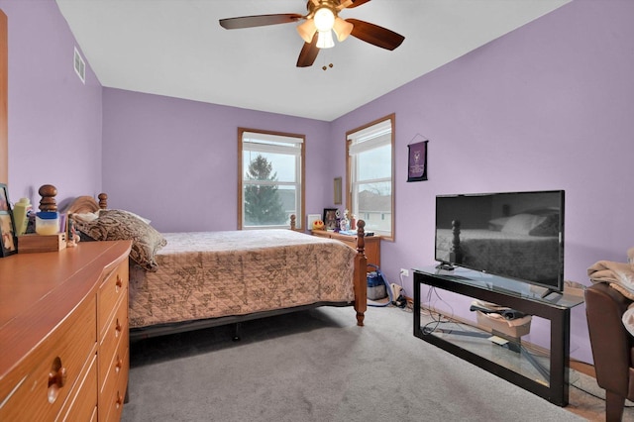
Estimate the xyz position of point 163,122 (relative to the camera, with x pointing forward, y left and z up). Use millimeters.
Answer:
(4078, 2026, 1173)

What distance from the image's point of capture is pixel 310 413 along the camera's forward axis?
1.71 meters

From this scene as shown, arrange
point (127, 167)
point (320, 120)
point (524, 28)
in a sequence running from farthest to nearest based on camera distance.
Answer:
point (320, 120)
point (127, 167)
point (524, 28)

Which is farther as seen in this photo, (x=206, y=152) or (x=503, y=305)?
(x=206, y=152)

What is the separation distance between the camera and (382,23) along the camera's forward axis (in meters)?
2.43

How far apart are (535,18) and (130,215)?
135 inches

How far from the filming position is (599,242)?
2.09m

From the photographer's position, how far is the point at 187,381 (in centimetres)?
201

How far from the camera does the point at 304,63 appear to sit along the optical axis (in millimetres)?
2498

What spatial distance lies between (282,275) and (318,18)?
191 cm

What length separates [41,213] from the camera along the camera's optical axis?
140cm

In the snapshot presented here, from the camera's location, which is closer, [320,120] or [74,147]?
[74,147]

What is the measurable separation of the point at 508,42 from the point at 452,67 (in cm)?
55

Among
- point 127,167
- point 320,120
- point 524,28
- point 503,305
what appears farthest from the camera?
point 320,120

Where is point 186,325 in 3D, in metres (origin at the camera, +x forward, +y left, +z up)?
(2.29, 0.97, -0.85)

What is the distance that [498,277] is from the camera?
240 centimetres

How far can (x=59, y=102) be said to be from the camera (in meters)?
2.29

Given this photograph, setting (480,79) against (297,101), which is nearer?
(480,79)

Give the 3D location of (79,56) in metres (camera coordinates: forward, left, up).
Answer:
(2.78, 2.14, 1.39)

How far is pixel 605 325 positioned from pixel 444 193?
1.80m

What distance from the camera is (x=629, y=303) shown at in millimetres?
1571

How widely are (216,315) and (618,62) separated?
10.8 feet

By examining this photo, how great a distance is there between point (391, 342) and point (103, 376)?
2.10 metres
